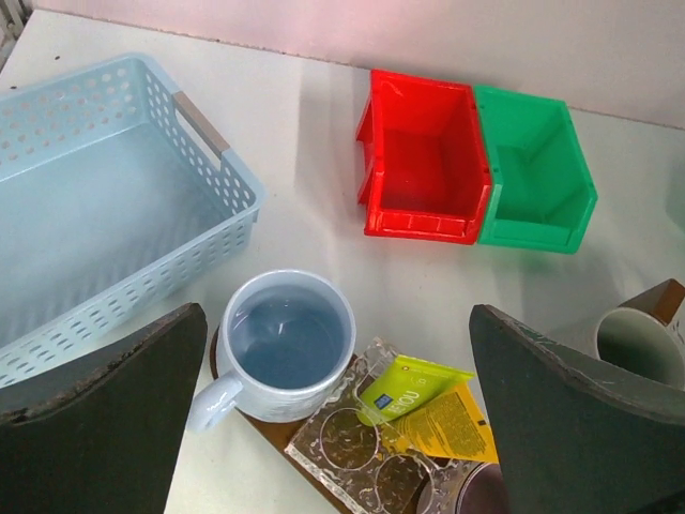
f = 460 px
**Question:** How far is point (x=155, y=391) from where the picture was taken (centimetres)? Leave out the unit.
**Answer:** 11.0

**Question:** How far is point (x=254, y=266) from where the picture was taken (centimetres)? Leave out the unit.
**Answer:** 45.4

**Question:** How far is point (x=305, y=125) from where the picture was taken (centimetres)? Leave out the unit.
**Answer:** 55.5

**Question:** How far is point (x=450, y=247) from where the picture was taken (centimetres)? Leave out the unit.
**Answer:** 51.4

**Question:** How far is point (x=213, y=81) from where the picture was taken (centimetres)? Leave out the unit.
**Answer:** 55.7

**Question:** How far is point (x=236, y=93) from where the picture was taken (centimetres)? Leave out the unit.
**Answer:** 55.6

